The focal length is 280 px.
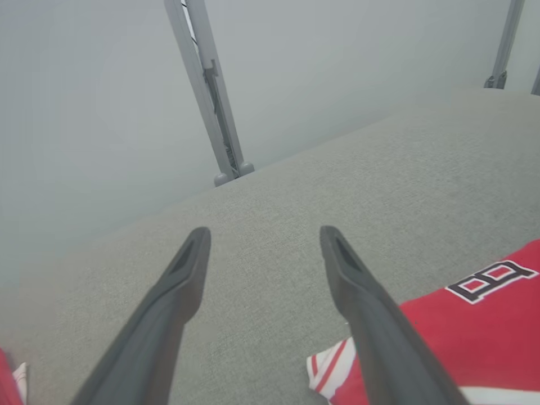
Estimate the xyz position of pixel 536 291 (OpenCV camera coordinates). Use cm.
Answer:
(20.4, 6.8, 20.0)

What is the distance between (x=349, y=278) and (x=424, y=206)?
27.1cm

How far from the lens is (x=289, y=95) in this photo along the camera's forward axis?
0.70 meters

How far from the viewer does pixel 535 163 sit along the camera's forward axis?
0.33 m

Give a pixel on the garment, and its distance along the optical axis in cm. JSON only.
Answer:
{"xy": [530, 325], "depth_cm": 18.1}

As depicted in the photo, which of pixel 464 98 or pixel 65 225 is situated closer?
pixel 464 98

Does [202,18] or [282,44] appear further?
[282,44]

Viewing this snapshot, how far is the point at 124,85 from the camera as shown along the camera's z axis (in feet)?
1.77

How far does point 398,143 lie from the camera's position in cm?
42.8

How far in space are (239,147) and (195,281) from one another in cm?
66.7

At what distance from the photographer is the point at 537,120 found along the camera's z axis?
42.0 cm

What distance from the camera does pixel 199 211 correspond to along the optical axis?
393 millimetres

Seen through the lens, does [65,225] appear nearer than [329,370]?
No

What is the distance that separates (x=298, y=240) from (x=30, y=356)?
11.38 inches

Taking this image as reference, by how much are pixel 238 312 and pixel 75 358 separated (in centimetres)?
15.5

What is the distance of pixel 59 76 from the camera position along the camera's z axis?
1.606 ft

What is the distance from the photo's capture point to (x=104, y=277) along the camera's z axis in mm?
320

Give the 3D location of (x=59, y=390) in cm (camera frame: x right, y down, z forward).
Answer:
(-17.8, 15.9, 21.9)
